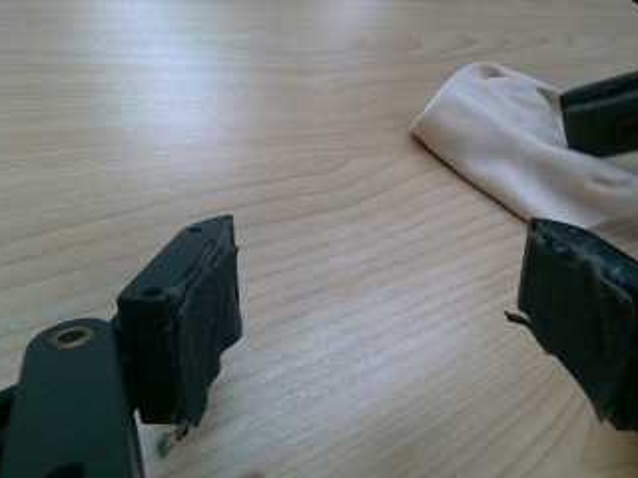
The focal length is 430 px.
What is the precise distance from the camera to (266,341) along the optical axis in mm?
119

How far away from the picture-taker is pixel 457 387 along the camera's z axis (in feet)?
0.407

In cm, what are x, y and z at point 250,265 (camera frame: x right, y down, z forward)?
(-2.1, 0.8, 13.4)

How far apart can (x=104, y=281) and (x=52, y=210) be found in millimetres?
31

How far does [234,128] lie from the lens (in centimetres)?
17.4

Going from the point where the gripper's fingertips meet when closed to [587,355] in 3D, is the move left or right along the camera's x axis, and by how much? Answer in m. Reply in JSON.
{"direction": "right", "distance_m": 0.034}

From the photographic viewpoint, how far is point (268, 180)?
160 millimetres

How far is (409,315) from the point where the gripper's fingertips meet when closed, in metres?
0.034

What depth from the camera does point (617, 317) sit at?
0.226ft

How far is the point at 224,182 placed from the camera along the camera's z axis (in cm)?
15.4

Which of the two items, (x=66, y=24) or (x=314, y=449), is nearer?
(x=314, y=449)

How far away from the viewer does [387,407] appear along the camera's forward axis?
4.55 inches

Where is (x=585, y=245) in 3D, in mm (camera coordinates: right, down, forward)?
(51, 1, 80)

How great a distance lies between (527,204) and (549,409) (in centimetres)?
8.8

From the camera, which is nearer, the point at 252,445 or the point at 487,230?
the point at 252,445

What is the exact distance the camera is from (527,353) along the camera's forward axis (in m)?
0.137

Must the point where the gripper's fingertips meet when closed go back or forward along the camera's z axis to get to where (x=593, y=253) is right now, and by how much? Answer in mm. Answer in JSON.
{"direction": "back", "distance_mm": 35}

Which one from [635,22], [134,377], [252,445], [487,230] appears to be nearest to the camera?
[134,377]

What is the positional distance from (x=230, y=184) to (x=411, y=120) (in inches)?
4.01

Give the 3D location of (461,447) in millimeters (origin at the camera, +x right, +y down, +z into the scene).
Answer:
(38, 55, 113)

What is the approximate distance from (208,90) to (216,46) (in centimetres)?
3.7

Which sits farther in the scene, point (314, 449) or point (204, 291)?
point (314, 449)

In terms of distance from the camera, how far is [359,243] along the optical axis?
15.1cm

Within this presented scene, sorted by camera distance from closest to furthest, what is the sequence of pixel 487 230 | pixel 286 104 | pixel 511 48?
pixel 487 230
pixel 286 104
pixel 511 48

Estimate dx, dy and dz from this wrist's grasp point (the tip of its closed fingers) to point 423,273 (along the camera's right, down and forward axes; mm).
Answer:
(22, 6, 37)

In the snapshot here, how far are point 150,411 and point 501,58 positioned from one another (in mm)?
301

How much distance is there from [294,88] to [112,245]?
0.377 ft
